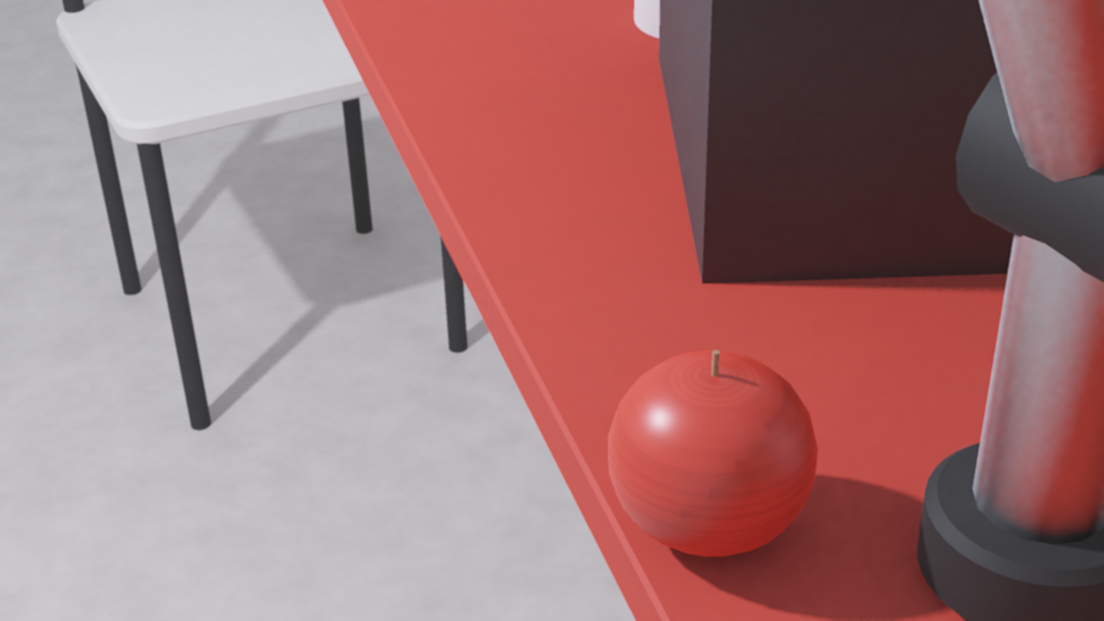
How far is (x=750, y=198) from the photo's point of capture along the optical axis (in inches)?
28.54

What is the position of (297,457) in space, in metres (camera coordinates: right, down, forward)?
(-0.334, 0.193, 2.034)

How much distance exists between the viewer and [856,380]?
68.2 centimetres

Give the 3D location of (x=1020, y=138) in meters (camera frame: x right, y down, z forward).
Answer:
(0.141, -0.052, 0.465)

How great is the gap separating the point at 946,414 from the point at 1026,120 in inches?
9.12

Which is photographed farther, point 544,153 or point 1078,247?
point 544,153

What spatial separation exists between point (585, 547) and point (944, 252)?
1.19m

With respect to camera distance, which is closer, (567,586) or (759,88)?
(759,88)

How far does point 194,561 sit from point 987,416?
4.847 ft

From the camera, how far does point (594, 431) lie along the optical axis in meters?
0.66

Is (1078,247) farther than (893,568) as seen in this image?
No

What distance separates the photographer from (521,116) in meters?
0.91

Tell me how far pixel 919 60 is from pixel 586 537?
49.99 inches

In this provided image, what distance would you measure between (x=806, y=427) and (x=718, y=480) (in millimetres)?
43

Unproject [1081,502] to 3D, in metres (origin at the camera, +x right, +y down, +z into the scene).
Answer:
(0.181, 0.066, 0.531)

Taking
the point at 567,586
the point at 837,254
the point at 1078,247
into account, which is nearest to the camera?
the point at 1078,247

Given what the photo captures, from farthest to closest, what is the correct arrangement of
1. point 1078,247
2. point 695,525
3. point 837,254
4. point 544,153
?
point 544,153
point 837,254
point 695,525
point 1078,247

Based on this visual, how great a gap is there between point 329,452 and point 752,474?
1.54m

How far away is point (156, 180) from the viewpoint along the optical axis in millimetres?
1877

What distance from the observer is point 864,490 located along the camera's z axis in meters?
0.62

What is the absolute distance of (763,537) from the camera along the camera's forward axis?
565mm

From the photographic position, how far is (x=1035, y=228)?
48.0 cm

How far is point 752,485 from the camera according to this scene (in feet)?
1.80
